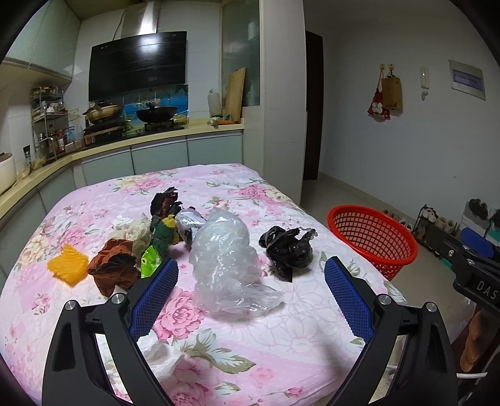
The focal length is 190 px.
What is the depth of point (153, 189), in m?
0.450
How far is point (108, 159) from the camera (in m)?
0.915
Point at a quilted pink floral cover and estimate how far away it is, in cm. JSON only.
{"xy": [219, 337], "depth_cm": 14.4}
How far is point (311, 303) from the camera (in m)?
0.178
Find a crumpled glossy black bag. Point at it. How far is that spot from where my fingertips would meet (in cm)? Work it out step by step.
Where the fingertips would meet: at (249, 257), depth ≈ 13.1 cm
Crumpled glossy black bag: at (286, 250), depth ≈ 20.9 cm
Forward = object depth - fingertip depth = 20.9 - 13.1 = 7.8 cm
Right of the fingertips ≈ 4.1 cm
Down from the fingertips ≈ 1.3 cm
Distance = √(forward² + right² + down²) = √(7.8² + 4.1² + 1.3²) = 8.9 cm
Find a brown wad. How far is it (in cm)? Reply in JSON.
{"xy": [114, 265], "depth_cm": 15.2}
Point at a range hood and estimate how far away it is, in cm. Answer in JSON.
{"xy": [137, 64], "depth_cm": 101.0}
